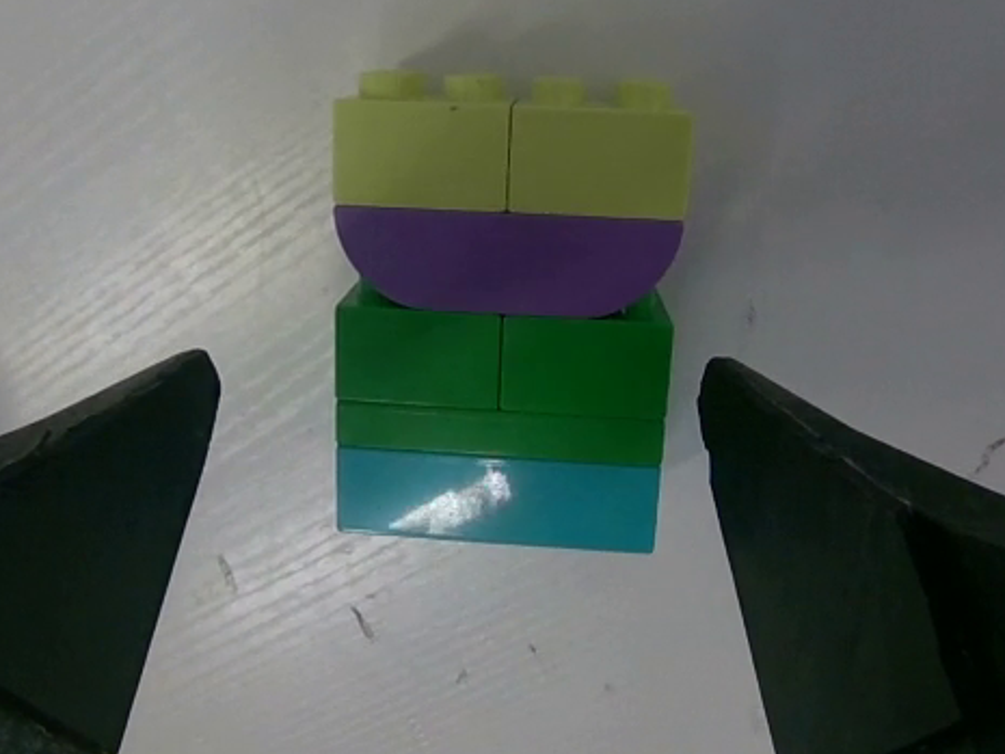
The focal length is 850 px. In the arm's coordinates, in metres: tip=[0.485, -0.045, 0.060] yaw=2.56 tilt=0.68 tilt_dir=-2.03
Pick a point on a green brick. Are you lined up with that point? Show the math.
Green brick: at (411, 357)
Going straight down, the gripper lands at: (462, 356)
Error right in the image ~ -0.009 m
Error up in the image ~ 0.000 m
Image right, in the arm's axes = (cos(yaw), sin(yaw)) = (cos(2.56), sin(2.56)) = (-0.836, 0.549)
Image up, in the arm's axes = (-sin(yaw), cos(yaw)) = (-0.549, -0.836)
Move = error right * image right + error up * image up = -0.009 * (-0.836, 0.549) + 0.000 * (-0.549, -0.836) = (0.008, -0.005) m
New position = tip + move = (0.485, -0.045) + (0.008, -0.005) = (0.493, -0.050) m
Length of the move = sqrt(0.008**2 + (-0.005)**2) = 0.009 m
Lined up (within 0.02 m)? 0.009 < 0.02, so yes
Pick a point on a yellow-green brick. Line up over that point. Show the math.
Yellow-green brick: at (411, 147)
Going straight down, the gripper lands at: (462, 356)
Error right in the image ~ -0.008 m
Error up in the image ~ 0.039 m
Image right, in the arm's axes = (cos(yaw), sin(yaw)) = (cos(2.56), sin(2.56)) = (-0.836, 0.549)
Image up, in the arm's axes = (-sin(yaw), cos(yaw)) = (-0.549, -0.836)
Move = error right * image right + error up * image up = -0.008 * (-0.836, 0.549) + 0.039 * (-0.549, -0.836) = (-0.015, -0.037) m
New position = tip + move = (0.485, -0.045) + (-0.015, -0.037) = (0.470, -0.082) m
Length of the move = sqrt((-0.015)**2 + (-0.037)**2) = 0.040 m
Lined up before moving (within 0.02 m)? 0.040 >= 0.02, so no
